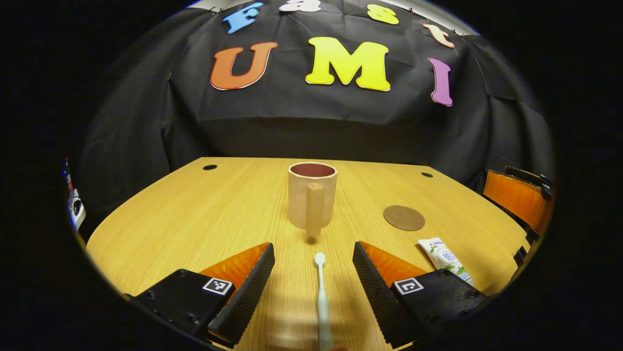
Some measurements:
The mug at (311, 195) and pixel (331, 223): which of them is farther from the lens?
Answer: Pixel (331, 223) is farther.
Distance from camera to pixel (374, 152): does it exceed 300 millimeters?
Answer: Yep
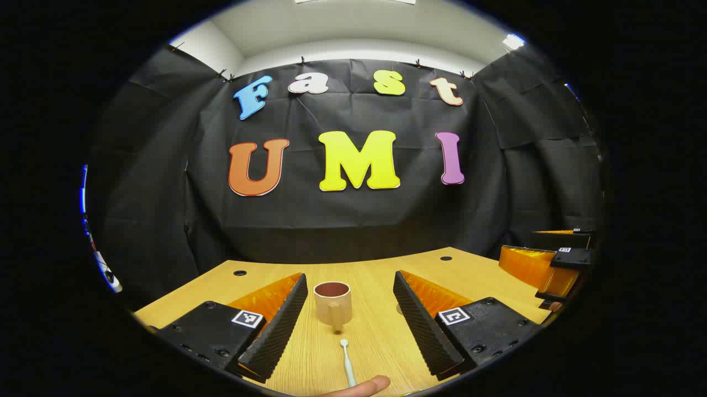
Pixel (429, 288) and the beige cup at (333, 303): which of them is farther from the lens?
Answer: The beige cup at (333, 303) is farther.
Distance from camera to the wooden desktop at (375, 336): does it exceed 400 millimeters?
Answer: Nope
